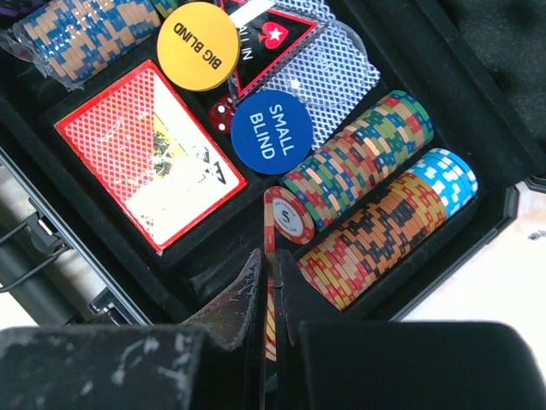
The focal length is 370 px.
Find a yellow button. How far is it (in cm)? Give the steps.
Location: (199, 45)
Opposite edges: (158, 46), (239, 46)
Size in the image = 239 − 158 = 81 px
Physical size ≈ 4.7 cm
Distance = focal length × physical size ÷ size in the image = 370 × 4.7 ÷ 81 = 21.5 cm
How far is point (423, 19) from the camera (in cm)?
20.1
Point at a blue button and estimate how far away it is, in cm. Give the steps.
Location: (272, 127)
Opposite edges: (242, 102), (301, 161)
Size in the image = √((301 − 242)² + (161 − 102)²) = 83 px
Physical size ≈ 4.8 cm
Distance = focal length × physical size ÷ size in the image = 370 × 4.8 ÷ 83 = 21.4 cm
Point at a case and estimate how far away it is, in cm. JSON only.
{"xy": [9, 103], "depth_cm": 18.8}
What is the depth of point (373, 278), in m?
0.216
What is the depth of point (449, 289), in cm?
27.1
